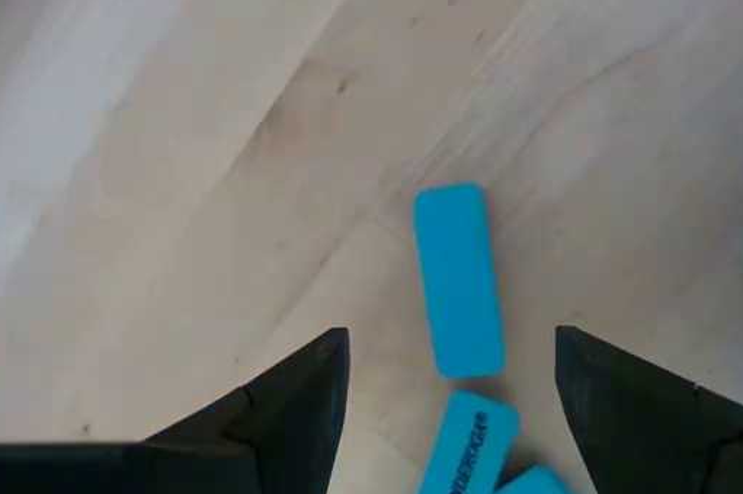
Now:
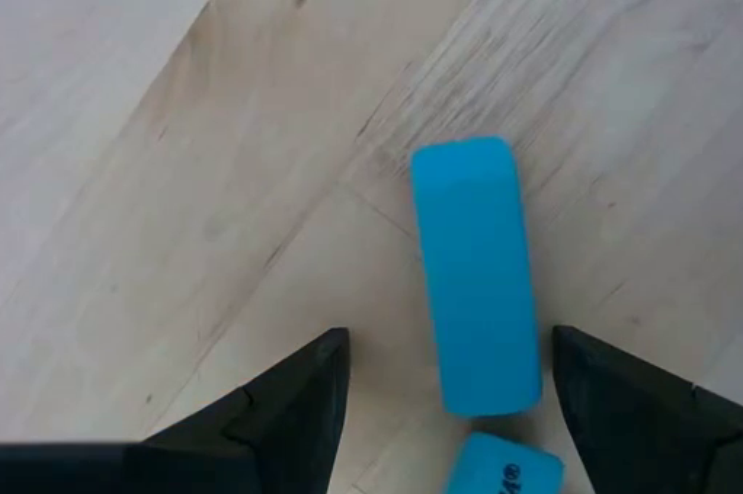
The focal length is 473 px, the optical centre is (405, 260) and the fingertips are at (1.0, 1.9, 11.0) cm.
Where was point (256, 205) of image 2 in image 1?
[310, 230]
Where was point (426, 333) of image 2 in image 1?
[424, 320]
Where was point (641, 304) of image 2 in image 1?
[579, 302]
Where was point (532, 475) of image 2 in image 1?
[496, 421]
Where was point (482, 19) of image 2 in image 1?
[466, 103]
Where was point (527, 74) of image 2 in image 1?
[496, 140]
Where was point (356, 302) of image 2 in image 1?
[376, 297]
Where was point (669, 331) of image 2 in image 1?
[600, 322]
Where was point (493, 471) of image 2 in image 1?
[468, 416]
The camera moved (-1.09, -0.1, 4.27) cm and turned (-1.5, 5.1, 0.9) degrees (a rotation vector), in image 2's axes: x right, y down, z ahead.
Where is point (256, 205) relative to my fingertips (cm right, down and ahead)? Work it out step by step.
Match in image 1: (310, 230)
Lens distortion: small
Corrected for the turn = (310, 230) rotated by (1.5, -5.1, -0.9) degrees = (264, 219)
Parallax in y = 219 - 205 = 14 px
Pixels from centre = 219 - 260 = -41 px
Depth = (focal length * move down - pixels from centre * move ahead) / parallax = (473 * (-0.1) - (-41) * 4.27) / 14 = (-47.3 - (-175.07)) / 14 = 127.77 / 14 = 9.1 cm
Right of the camera = (x - centre x) * depth / focal length = (256 - 405) * 9.1 / 473 = -2.9 cm
Down from the camera = (y - centre y) * depth / focal length = (205 - 260) * 9.1 / 473 = -1.1 cm
From the fingertips = (right, down, depth) - fingertips = (-2.9, -1.1, 9.1) - (1.0, 1.9, 11.0) = (-3.9, -3.0, -1.9) cm
Is that point where the fingertips would close? no
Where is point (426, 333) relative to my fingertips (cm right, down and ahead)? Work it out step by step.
Match in image 1: (424, 320)
Lens distortion: small
Corrected for the turn = (424, 320) rotated by (1.5, -5.1, -0.9) degrees = (383, 307)
Parallax in x = 383 - 426 = -43 px
Pixels from centre = 383 - 405 = -22 px
Depth = (focal length * move right - pixels from centre * move ahead) / parallax = (473 * (-1.09) - (-22) * 4.27) / (-43) = (-515.57 - (-93.94)) / (-43) = -421.63 / (-43) = 9.8 cm
Right of the camera = (x - centre x) * depth / focal length = (426 - 405) * 9.8 / 473 = 0.4 cm
Down from the camera = (y - centre y) * depth / focal length = (333 - 260) * 9.8 / 473 = 1.5 cm
From the fingertips = (right, down, depth) - fingertips = (0.4, 1.5, 9.8) - (1.0, 1.9, 11.0) = (-0.6, -0.4, -1.2) cm
Is that point where the fingertips would close? yes
